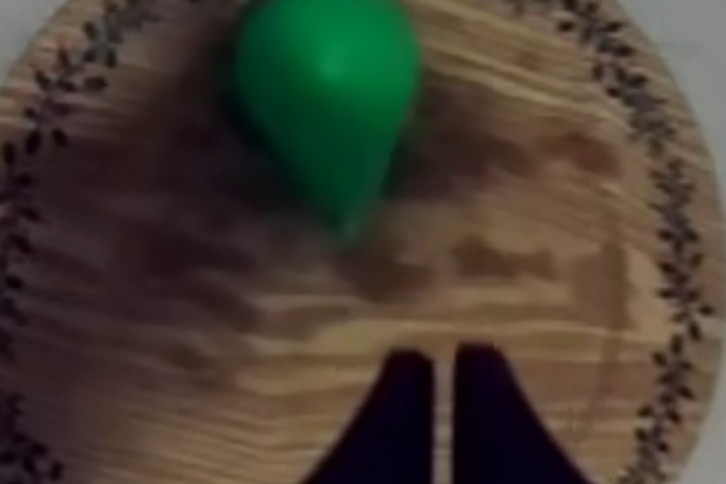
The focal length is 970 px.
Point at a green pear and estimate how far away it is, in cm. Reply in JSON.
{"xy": [327, 87], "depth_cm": 29.7}
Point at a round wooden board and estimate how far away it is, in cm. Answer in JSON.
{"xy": [588, 309], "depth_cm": 38.4}
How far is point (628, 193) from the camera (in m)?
0.386
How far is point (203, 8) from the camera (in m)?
0.331
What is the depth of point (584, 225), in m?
0.383
